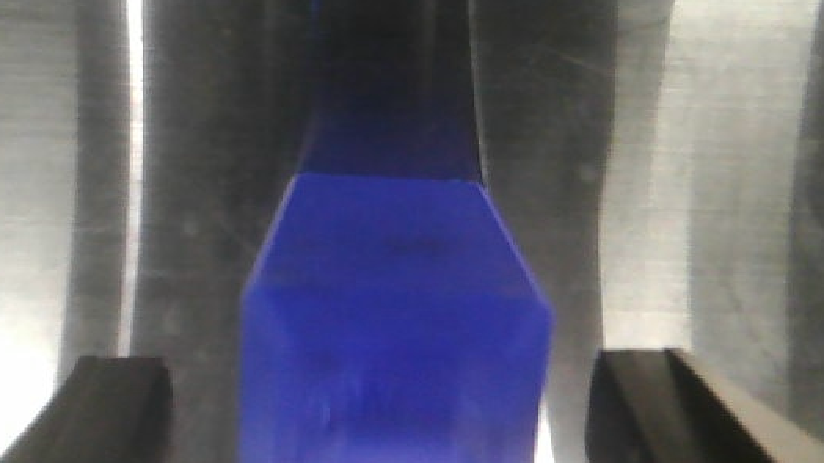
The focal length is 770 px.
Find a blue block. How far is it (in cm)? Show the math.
Position in the image: (397, 320)
Edge pixels: (243, 374), (540, 390)
Apparent size = sqrt((540 - 243)^2 + (390 - 374)^2) = 297 px
Real size ≈ 3.9 cm
Depth = focal length * real size / apparent size = 770 * 3.9 / 297 = 10.1 cm
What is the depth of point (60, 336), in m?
0.18
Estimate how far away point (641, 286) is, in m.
0.18
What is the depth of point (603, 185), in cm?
17.5
